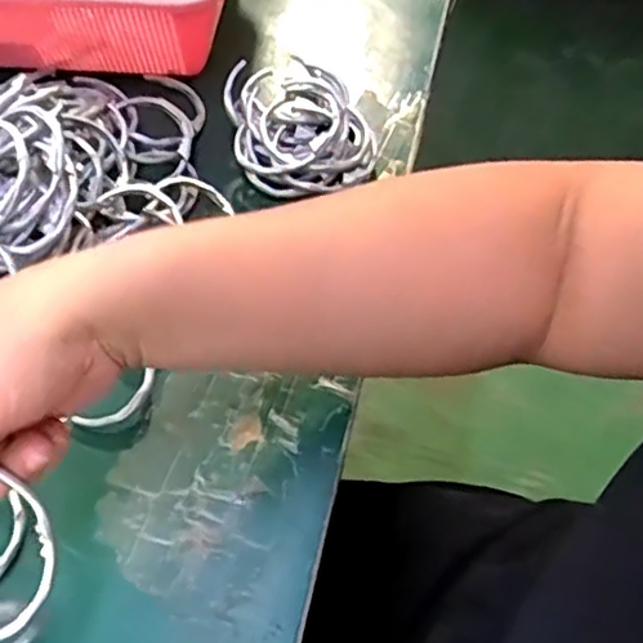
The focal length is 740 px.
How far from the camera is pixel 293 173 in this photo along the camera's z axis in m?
0.441

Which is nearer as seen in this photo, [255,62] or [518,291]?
[518,291]

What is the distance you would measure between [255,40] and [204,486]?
347mm

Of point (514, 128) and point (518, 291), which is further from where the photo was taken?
point (514, 128)

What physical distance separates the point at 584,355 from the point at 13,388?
0.233m

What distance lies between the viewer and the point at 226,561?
32.6 cm

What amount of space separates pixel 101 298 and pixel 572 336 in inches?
7.71

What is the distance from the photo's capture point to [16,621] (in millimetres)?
270

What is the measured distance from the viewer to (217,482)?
346 millimetres

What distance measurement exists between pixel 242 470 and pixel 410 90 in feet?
0.976

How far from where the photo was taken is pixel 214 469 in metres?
0.349

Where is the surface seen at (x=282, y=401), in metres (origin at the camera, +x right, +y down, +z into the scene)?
(-0.020, 0.040, 0.371)

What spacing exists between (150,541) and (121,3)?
0.319m

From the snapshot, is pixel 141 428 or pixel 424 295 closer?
pixel 424 295

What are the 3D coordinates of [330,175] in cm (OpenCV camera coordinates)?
(0.5, -8.8, 44.7)

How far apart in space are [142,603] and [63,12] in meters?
0.359

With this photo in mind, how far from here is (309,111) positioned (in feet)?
1.522

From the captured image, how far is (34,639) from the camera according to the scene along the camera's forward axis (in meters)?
0.302

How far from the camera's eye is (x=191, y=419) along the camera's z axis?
0.365 meters

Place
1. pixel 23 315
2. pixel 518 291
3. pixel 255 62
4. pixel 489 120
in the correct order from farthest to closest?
pixel 489 120, pixel 255 62, pixel 518 291, pixel 23 315

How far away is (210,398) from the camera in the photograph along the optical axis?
1.217ft

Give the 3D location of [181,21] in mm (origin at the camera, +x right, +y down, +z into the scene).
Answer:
(-89, -189, 459)

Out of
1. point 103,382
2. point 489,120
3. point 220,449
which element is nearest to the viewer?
point 103,382
